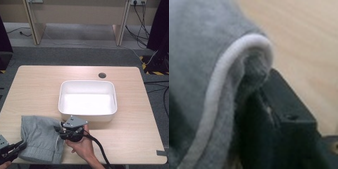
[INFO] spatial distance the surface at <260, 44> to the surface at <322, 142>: 1 inch
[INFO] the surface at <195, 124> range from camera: 4 inches
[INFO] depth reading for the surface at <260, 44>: 4 inches
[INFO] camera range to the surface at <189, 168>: 4 inches
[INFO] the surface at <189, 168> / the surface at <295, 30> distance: 8 inches
